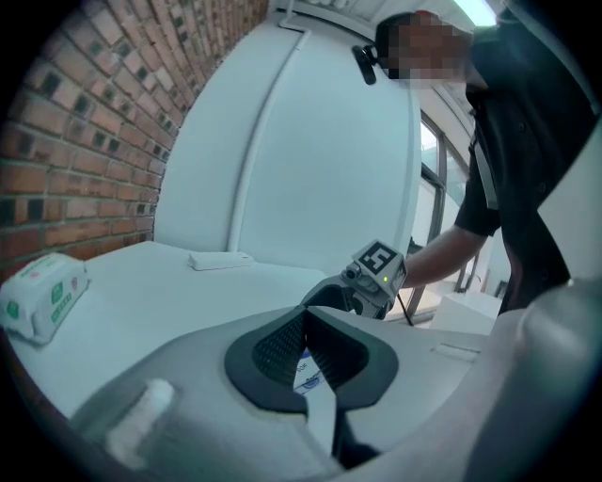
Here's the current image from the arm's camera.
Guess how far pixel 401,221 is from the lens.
around 77.5 cm

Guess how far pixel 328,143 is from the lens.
around 62.3 cm

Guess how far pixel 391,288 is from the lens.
around 18.6 cm

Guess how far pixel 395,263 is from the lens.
around 19.4 cm

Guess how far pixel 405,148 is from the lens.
around 74.5 cm

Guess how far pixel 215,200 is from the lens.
around 53.4 cm

